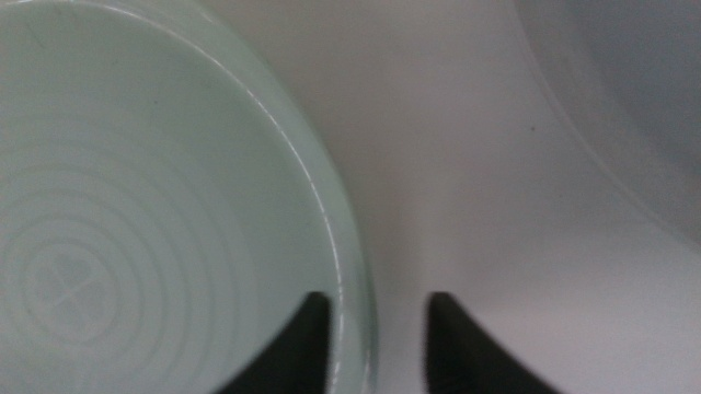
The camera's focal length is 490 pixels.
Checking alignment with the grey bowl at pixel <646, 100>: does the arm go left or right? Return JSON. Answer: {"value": "right"}
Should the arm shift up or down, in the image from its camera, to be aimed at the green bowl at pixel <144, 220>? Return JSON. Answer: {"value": "up"}
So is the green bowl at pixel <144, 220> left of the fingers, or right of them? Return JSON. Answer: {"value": "left"}
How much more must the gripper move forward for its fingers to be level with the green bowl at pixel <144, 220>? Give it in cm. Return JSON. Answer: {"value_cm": 3.3}
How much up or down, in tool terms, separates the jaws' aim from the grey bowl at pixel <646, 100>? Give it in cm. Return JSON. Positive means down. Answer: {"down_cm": -5.1}
